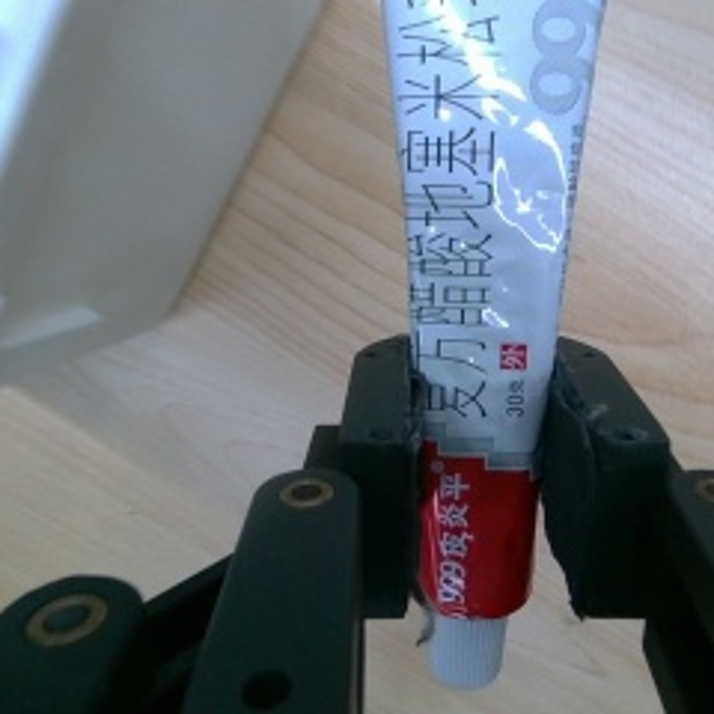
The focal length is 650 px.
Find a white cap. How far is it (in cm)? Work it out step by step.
Position in the image: (459, 650)
Endpoints: (429, 650), (500, 656)
Size in the image = sqrt((500 - 429)**2 + (656 - 650)**2) = 71 px
Real size ~ 1.3 cm
Distance from the camera = focal length * real size / size in the image = 650 * 1.3 / 71 = 11.9 cm
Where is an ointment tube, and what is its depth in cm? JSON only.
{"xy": [483, 224], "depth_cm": 8.4}
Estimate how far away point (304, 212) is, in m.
0.228
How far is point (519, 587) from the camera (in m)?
0.106
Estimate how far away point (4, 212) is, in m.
0.117
